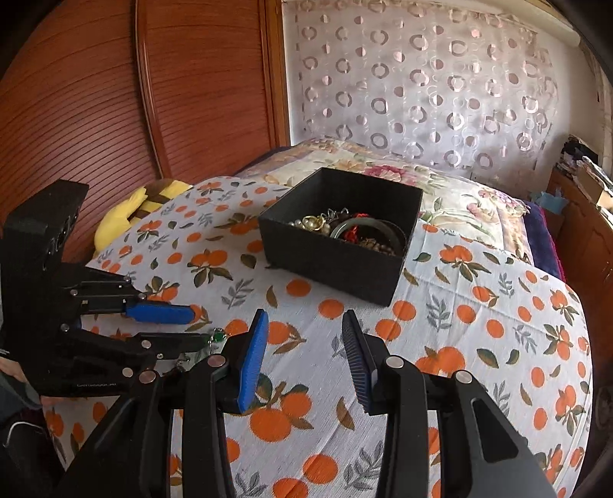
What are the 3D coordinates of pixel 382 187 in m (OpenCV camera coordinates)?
(0.087, -0.081, 0.248)

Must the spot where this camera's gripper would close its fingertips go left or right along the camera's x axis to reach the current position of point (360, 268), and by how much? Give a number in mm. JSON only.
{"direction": "right", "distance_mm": 41}

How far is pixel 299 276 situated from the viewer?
0.729 feet

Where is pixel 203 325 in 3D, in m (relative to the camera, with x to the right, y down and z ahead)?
(-0.087, 0.057, 0.185)

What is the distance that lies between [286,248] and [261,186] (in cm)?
21.1

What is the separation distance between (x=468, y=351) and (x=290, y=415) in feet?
0.477

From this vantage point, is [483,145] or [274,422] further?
[483,145]

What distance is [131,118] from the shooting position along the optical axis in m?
0.563

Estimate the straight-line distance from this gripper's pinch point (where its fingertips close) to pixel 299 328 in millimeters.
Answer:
55

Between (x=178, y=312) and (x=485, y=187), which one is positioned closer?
(x=178, y=312)

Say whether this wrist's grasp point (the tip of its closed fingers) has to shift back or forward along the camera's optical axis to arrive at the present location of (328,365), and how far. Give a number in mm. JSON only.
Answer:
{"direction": "forward", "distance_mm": 27}

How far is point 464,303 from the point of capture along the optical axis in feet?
0.597

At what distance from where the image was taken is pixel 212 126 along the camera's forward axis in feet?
2.877

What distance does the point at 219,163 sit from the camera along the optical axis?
0.994 metres

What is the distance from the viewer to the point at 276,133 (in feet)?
4.135

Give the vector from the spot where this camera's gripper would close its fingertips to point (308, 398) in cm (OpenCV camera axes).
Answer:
(0.1, 5.7, 0.9)

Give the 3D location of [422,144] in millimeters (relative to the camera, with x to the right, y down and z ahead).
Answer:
(972, -941, 1610)

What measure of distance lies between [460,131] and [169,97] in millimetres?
1919

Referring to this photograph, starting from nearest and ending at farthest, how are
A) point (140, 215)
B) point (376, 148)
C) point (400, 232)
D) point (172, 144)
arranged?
point (400, 232)
point (140, 215)
point (172, 144)
point (376, 148)

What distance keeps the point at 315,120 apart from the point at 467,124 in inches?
53.90

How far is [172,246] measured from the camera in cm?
27.3

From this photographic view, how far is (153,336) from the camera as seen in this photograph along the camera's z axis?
0.429ft

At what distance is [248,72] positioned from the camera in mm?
889

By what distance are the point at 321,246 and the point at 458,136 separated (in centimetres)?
195.6

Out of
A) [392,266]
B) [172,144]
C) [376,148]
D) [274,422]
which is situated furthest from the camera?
[376,148]

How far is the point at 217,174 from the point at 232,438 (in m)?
1.092

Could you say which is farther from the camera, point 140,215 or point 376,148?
point 376,148
